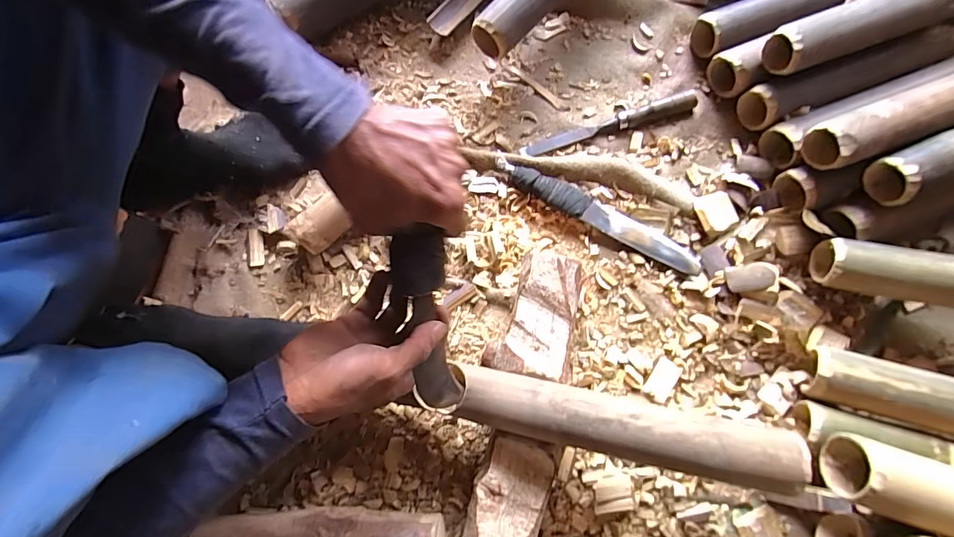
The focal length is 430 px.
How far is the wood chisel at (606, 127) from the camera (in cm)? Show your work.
Edge pixels: (519, 154), (698, 98)
Real size across the view ≈ 25.0 cm
Apparent size = sqrt((698 - 519)^2 + (154 - 98)^2) = 188 px
Distance from the camera = focal length * real size / apparent size = 430 * 25.0 / 188 = 57.2 cm
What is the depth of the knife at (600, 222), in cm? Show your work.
Edge pixels: (498, 161), (701, 267)
Real size across the view ≈ 29.0 cm
Apparent size = sqrt((701 - 498)^2 + (267 - 161)^2) = 229 px
Distance from the camera = focal length * real size / apparent size = 430 * 29.0 / 229 = 54.5 cm
